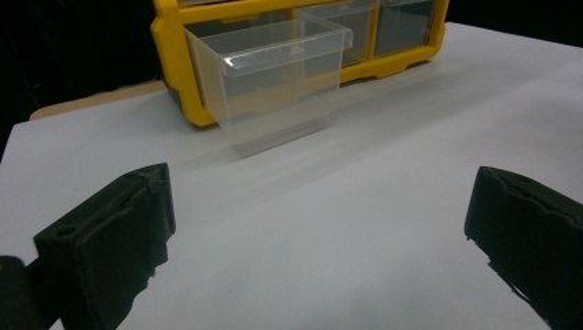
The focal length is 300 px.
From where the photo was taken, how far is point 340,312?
0.561 ft

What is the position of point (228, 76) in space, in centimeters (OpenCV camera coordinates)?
(-4.5, -6.4, 21.6)

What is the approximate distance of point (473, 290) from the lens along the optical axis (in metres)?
0.177

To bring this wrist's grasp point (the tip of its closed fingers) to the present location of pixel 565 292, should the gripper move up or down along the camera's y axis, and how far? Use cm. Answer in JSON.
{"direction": "down", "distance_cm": 2.0}

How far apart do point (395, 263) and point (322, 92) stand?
0.168m

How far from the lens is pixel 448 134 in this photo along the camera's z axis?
0.309 metres

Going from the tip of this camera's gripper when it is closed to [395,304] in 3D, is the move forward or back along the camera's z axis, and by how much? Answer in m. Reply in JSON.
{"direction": "forward", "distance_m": 0.060}

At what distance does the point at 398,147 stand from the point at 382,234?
11.2cm

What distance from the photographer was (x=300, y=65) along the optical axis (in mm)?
255

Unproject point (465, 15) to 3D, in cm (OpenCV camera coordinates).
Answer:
(61.2, -52.7, 104.3)

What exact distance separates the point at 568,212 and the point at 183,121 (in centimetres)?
35.0

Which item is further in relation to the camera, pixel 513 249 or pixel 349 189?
pixel 349 189

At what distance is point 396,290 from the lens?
18.0cm

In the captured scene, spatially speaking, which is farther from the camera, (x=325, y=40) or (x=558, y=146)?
(x=558, y=146)

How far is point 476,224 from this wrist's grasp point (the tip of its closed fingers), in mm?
53

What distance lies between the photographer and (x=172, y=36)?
0.864 feet

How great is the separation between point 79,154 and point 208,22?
0.192m

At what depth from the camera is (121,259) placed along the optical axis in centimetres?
6.7

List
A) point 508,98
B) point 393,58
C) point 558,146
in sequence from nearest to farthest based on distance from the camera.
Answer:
point 558,146 < point 508,98 < point 393,58

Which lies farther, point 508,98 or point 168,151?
point 508,98

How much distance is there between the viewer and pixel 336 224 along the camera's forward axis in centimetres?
22.2

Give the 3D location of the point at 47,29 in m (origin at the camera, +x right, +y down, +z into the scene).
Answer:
(-0.971, -0.540, 1.178)

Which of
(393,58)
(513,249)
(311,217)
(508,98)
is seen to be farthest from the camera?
(393,58)

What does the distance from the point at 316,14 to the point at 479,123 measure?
8.43 inches

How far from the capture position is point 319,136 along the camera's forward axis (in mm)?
315

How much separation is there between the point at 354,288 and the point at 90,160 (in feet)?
0.923

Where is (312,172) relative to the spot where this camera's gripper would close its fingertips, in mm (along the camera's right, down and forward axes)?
(9, -1, 157)
